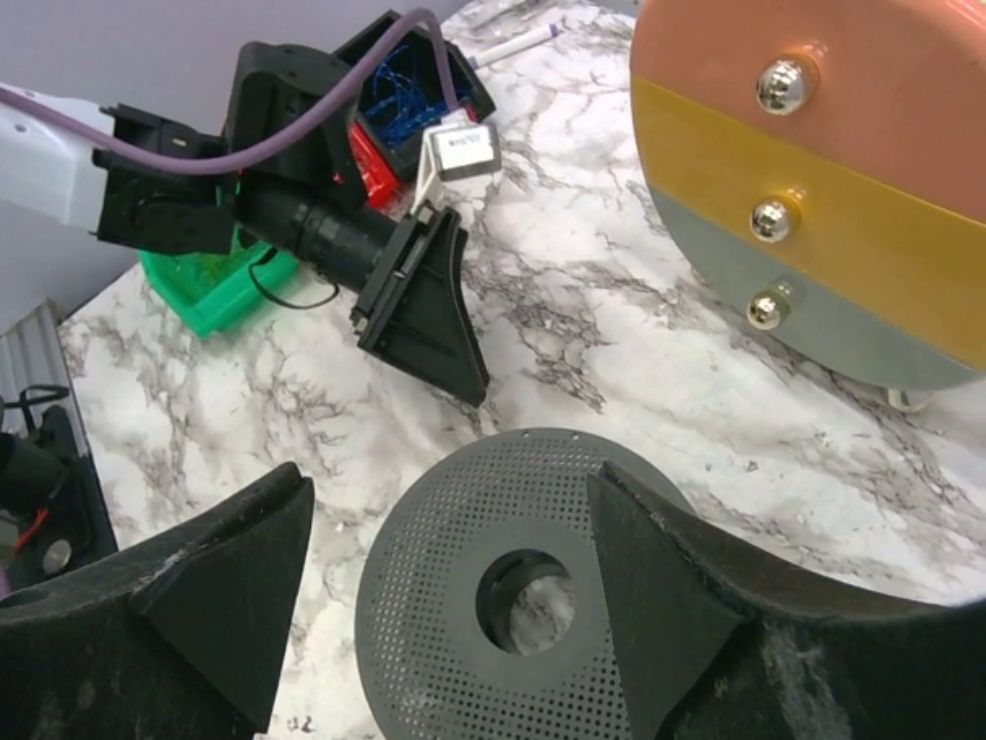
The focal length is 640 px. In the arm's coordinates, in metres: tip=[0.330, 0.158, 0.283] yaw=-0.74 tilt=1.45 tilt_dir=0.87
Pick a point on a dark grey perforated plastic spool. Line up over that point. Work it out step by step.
Dark grey perforated plastic spool: pixel (464, 706)
Spot straight below the gripper: (616, 668)
Error right in the picture ≈ -0.070 m
Error up in the picture ≈ -0.024 m
Picture right, in the arm's axes = (cos(yaw), sin(yaw)) = (cos(-0.74), sin(-0.74)) = (0.738, -0.674)
Picture up, in the arm's axes = (-sin(yaw), cos(yaw)) = (0.674, 0.738)
Move = error right × picture right + error up × picture up = -0.070 × (0.738, -0.674) + (-0.024) × (0.674, 0.738) = (-0.068, 0.029) m
Target = tip + move = (0.330, 0.158) + (-0.068, 0.029) = (0.262, 0.187) m
Distance to move = √((-0.068)² + 0.029²) = 0.074 m
Already lined up (within 0.02 m)? 0.074 ≥ 0.02, so no
